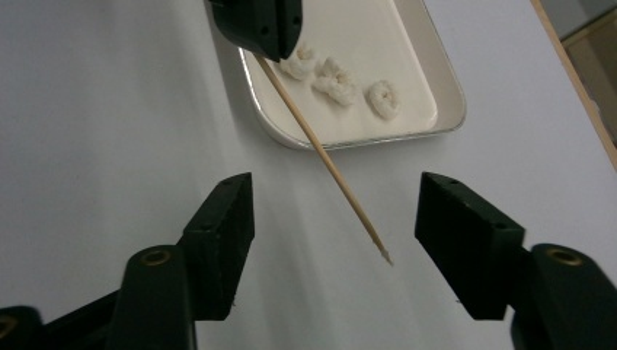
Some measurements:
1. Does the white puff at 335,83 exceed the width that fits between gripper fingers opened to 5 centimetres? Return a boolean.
False
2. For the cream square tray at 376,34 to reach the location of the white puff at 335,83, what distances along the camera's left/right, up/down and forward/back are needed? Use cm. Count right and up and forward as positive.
(-3.3, -4.8, -4.8)
